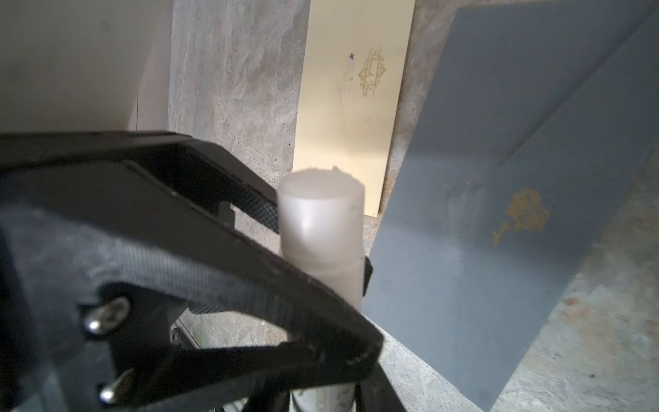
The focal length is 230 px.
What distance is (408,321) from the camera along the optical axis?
17.8cm

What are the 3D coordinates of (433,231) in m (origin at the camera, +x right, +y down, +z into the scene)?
(0.083, 0.007, 0.166)

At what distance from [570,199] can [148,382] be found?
0.195 m

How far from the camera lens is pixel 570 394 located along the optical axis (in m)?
0.124

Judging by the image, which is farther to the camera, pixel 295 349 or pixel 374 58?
pixel 374 58

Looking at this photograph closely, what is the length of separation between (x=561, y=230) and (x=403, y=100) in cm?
12.6

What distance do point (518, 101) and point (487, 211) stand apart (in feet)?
0.203

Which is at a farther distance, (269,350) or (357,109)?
(357,109)

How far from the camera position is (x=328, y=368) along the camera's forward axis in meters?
0.060

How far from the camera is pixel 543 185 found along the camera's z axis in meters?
0.128

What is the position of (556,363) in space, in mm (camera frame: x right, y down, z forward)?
(133, 73, 128)

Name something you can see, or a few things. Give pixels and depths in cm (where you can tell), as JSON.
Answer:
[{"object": "white cylindrical stick", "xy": [321, 220]}, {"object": "cream letter", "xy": [353, 106], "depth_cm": 20.7}]

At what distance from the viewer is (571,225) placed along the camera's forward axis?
0.399ft

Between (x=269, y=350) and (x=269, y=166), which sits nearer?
(x=269, y=350)

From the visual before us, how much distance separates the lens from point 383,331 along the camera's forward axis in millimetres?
193

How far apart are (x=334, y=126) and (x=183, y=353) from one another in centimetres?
20.3

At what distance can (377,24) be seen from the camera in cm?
19.1

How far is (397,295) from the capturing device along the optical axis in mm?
184
